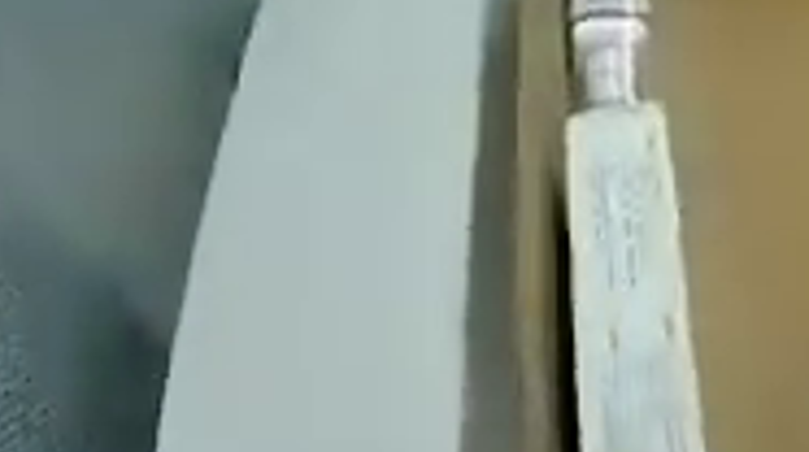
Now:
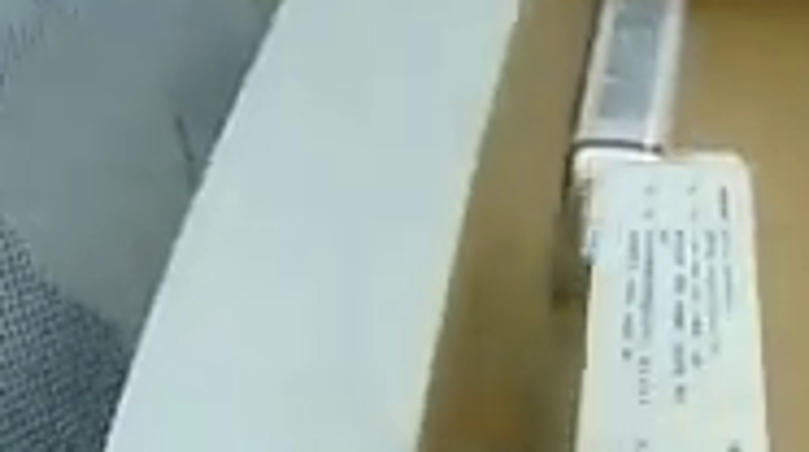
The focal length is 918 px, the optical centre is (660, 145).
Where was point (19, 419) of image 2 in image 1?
[76, 344]
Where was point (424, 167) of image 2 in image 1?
[429, 70]
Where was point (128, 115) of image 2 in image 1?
[149, 58]
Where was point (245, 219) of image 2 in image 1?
[271, 136]
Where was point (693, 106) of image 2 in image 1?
out of view
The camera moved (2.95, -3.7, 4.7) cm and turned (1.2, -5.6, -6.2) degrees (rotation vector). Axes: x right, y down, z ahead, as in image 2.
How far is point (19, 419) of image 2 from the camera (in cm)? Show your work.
Match in image 1: (76, 344)
Lens distortion: too large to triangulate
Estimated depth ≈ 24.3 cm
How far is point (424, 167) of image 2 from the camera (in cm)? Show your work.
Match in image 1: (429, 70)
Lens distortion: small
Corrected for the turn = (429, 70) rotated by (-1.2, 5.6, 6.2) degrees = (531, 71)
Disparity in x = 531 − 424 = 107 px
Pixels from centre = 531 − 660 = -129 px
Depth = (focal length × move right − pixels from centre × move ahead) / disparity = (918 × 2.95 − (-129) × 4.7) / 107 = (2708.1 − (-606.3)) / 107 = 3314.4 / 107 = 31.0 cm
